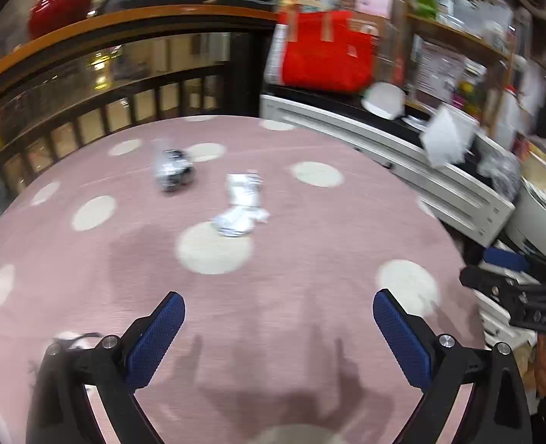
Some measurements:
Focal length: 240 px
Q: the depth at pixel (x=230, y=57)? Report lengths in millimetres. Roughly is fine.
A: 1033
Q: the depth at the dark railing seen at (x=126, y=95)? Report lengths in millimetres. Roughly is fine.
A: 797
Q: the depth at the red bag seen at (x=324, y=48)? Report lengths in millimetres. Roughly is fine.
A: 502
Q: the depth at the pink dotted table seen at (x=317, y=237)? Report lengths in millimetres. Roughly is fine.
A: 237
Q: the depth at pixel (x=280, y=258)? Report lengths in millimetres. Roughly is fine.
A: 215
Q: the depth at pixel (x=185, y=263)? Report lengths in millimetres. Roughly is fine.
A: 203
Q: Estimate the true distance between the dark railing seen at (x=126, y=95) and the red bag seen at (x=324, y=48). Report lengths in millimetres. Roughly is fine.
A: 857
